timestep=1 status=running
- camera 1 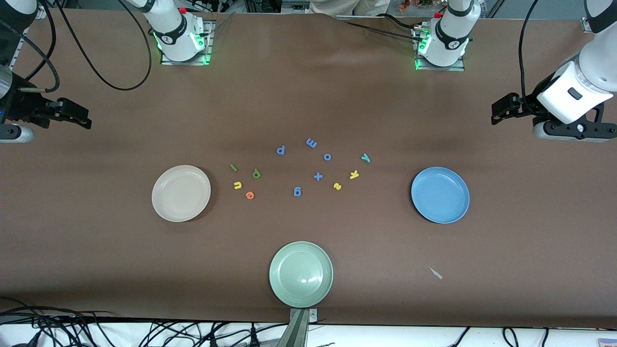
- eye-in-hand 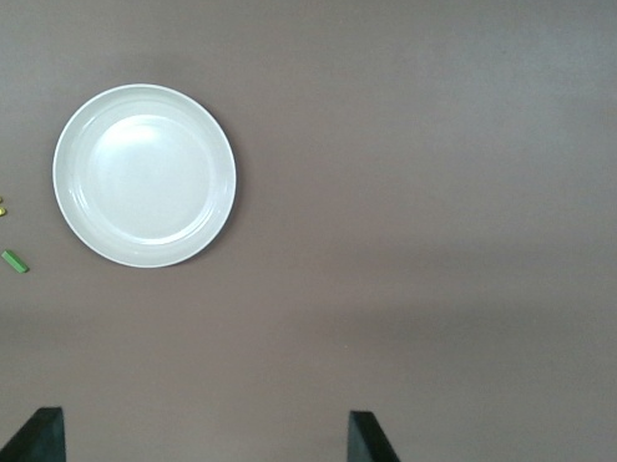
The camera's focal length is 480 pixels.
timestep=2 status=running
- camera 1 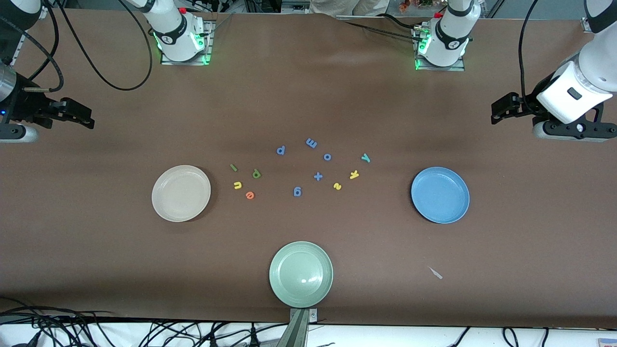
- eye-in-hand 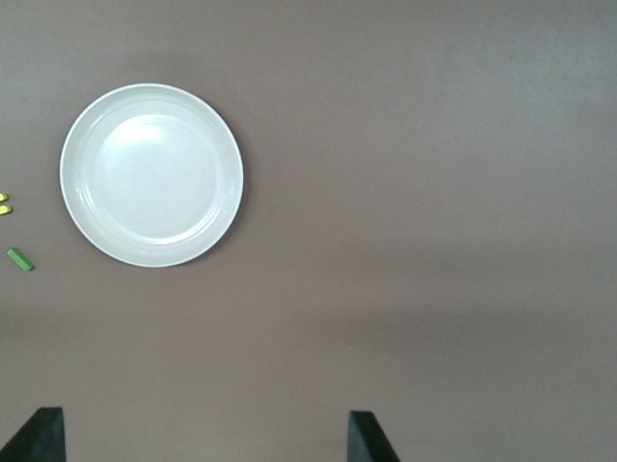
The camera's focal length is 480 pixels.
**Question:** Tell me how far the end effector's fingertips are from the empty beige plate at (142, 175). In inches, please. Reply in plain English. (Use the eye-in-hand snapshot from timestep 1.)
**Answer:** approx 16.4 in

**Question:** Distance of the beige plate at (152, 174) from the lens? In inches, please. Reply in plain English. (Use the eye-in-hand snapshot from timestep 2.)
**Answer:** It's roughly 21.4 in from the lens.

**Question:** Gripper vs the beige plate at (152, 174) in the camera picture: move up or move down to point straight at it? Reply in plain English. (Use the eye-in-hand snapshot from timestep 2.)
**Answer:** Up, as the camera sees it.

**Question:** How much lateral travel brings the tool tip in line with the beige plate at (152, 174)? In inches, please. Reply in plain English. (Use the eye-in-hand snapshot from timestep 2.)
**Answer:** Looks like 3.4 in left.

